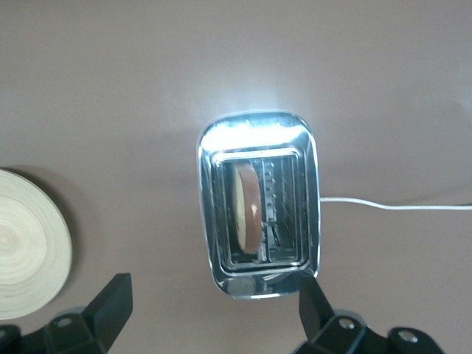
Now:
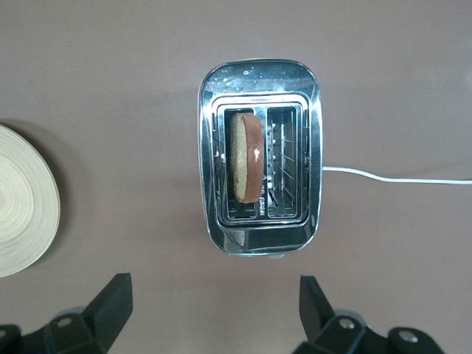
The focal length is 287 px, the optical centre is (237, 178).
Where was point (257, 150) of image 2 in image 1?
[253, 205]
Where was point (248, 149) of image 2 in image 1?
[245, 204]
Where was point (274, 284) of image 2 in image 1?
[282, 314]
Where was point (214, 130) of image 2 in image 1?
[213, 181]
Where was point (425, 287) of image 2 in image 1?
[435, 313]
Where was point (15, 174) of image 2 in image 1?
[29, 217]
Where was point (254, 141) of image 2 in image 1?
[250, 196]
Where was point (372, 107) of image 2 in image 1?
[370, 137]
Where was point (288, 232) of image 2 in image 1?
[290, 275]
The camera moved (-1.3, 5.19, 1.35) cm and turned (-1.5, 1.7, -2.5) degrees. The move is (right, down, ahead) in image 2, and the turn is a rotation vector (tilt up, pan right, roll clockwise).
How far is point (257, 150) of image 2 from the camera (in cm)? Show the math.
Same point in image 1: (253, 205)
Lens distortion: small
Corrected for the turn = (253, 205) rotated by (1.5, -1.7, 2.5) degrees = (243, 198)
Parallax in y = 198 - 150 = 48 px
Pixels from centre = 198 - 178 = 20 px
Depth = (focal length * move down - pixels from centre * move ahead) / parallax = (287 * 5.19 - 20 * 1.35) / 48 = (1489.53 - 27) / 48 = 1462.53 / 48 = 30.5 cm
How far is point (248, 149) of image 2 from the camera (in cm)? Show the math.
Same point in image 1: (245, 204)
Lens distortion: small
Corrected for the turn = (245, 204) rotated by (1.5, -1.7, 2.5) degrees = (236, 197)
Parallax in y = 197 - 149 = 48 px
Pixels from centre = 197 - 178 = 19 px
Depth = (focal length * move down - pixels from centre * move ahead) / parallax = (287 * 5.19 - 19 * 1.35) / 48 = (1489.53 - 25.65) / 48 = 1463.88 / 48 = 30.5 cm
